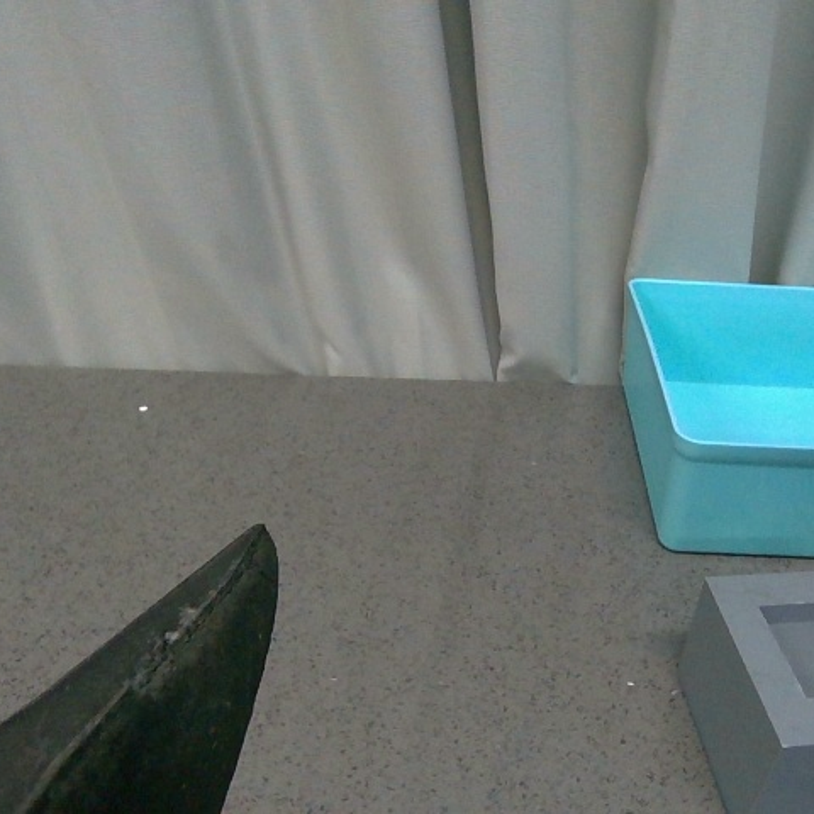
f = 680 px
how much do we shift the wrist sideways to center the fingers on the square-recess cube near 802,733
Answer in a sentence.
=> Measured sideways from the fingers, the position of the square-recess cube near 802,733 is 0.119m right.
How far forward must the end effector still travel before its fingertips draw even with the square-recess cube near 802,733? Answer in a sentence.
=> Moving straight along its axis, the tool tip reaches the level of the square-recess cube near 802,733 after 0.094m.
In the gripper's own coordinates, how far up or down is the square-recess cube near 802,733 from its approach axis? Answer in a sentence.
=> Looking through the wrist camera, the vertical separation between the gripper's forward line and the square-recess cube near 802,733 is 0.182m down.
